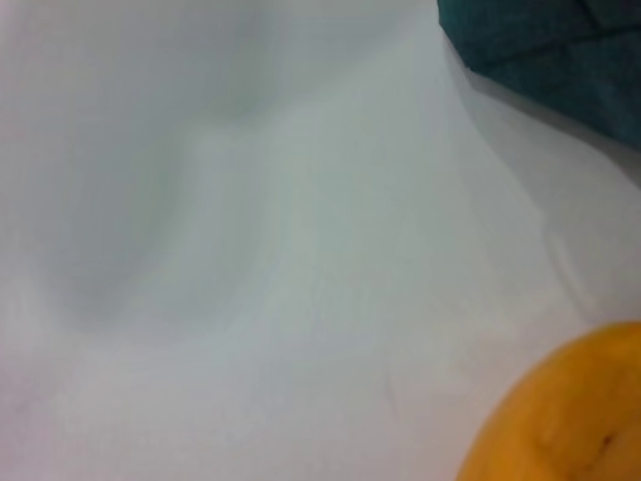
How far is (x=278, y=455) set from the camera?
0.648 feet

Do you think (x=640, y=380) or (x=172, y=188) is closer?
(x=640, y=380)

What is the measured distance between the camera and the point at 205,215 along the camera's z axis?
0.218m

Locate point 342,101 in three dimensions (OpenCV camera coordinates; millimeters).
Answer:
(7, -42, 232)

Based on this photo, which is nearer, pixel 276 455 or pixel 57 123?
pixel 276 455

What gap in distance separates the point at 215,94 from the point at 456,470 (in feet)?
0.418

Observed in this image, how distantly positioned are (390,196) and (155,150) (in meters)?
0.070

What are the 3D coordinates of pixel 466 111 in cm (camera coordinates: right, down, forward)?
(4.4, -3.9, 23.2)

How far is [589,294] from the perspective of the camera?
215 millimetres

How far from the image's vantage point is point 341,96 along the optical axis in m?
0.232

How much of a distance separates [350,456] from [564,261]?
0.266 feet

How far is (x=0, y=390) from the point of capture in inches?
7.88

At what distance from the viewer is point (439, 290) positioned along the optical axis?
213 mm

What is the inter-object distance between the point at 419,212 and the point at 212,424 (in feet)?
0.271

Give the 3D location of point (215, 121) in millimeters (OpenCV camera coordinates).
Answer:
(-32, -36, 228)

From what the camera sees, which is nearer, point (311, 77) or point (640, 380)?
point (640, 380)

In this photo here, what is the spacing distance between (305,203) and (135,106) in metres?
0.060

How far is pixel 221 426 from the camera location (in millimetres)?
199

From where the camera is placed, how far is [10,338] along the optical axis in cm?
20.5

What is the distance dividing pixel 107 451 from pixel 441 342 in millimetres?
92

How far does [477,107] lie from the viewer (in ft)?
0.763
